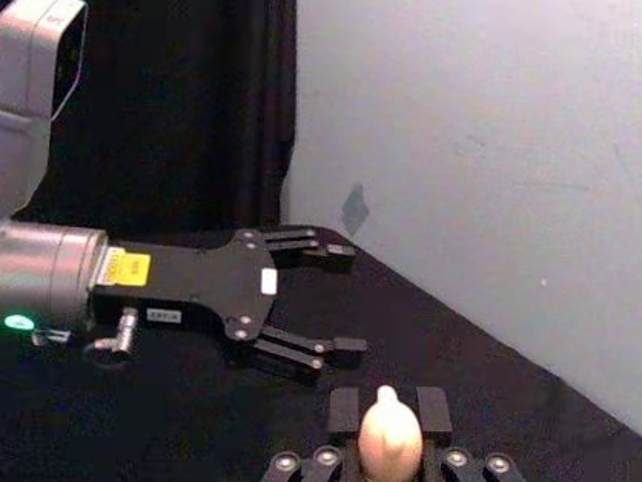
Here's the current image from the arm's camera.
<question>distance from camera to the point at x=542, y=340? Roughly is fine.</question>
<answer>about 54cm</answer>
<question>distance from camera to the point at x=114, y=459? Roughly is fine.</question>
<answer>about 42cm</answer>
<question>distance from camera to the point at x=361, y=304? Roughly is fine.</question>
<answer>about 65cm</answer>
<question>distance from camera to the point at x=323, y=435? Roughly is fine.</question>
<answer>about 44cm</answer>
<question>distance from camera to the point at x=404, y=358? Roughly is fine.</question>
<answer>about 54cm</answer>
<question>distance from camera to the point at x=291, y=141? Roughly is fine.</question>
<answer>about 98cm</answer>
